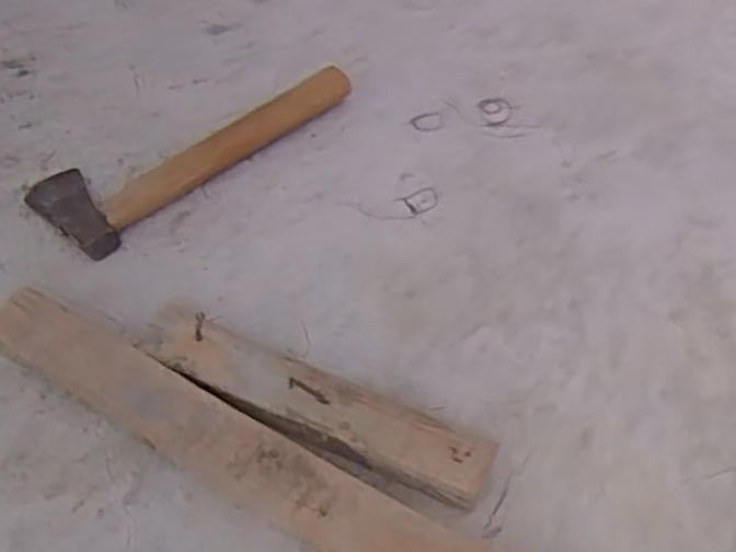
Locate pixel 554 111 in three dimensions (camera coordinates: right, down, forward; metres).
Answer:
(0.206, -0.182, 0.836)

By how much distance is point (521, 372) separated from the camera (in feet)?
2.144

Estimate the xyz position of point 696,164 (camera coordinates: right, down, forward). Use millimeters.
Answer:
(345, -117, 799)

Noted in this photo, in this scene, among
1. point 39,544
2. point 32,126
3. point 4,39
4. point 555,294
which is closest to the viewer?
point 39,544

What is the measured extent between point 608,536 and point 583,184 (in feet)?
1.182

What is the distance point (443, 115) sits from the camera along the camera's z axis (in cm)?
83.3

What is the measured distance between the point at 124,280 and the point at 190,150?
0.159 metres

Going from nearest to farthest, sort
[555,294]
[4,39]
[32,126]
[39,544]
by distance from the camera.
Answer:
[39,544] → [555,294] → [32,126] → [4,39]

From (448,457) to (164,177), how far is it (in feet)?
1.292

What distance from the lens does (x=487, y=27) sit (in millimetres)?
920

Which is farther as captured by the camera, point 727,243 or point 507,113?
point 507,113

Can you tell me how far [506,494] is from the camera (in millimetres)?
592

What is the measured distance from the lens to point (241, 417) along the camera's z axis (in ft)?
1.891

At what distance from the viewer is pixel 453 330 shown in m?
0.672

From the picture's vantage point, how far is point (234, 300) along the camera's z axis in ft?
2.253

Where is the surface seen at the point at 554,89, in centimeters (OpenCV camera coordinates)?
(21.0, -21.0, 85.6)

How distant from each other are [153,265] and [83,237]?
0.067m

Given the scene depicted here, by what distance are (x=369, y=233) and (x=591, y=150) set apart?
263mm

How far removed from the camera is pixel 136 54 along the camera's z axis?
2.862 ft

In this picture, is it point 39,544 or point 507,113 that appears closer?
point 39,544

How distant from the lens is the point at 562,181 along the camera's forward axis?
78.1cm

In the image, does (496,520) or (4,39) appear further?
(4,39)

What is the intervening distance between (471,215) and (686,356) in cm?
23.7
